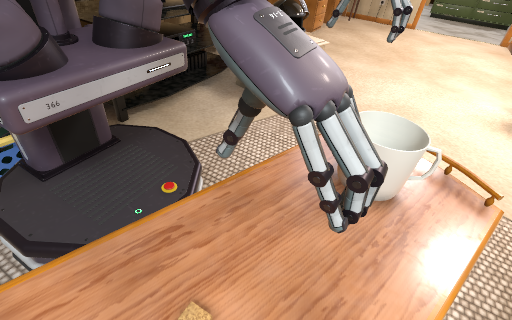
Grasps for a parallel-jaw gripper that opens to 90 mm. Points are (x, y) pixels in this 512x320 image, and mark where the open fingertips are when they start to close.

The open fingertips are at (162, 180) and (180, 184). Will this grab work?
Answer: No

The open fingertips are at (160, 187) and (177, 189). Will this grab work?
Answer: Yes

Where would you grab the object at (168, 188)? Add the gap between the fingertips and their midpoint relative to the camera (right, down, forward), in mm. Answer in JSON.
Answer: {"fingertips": [[157, 186], [180, 188]], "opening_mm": 71, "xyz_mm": [-272, 86, 865]}

